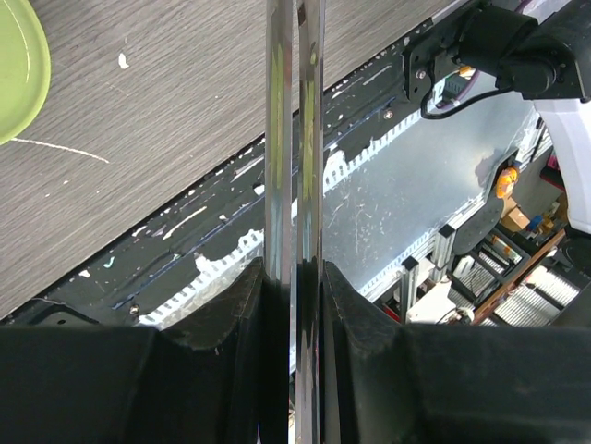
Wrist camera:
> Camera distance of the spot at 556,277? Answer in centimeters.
approx. 350 cm
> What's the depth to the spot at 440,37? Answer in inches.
approx. 15 in
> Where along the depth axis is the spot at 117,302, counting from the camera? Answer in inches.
approx. 14 in
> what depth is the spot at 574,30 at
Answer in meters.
approx. 0.32 m
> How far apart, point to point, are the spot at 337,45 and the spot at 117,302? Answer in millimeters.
approx. 316 mm
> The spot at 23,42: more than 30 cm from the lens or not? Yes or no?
no
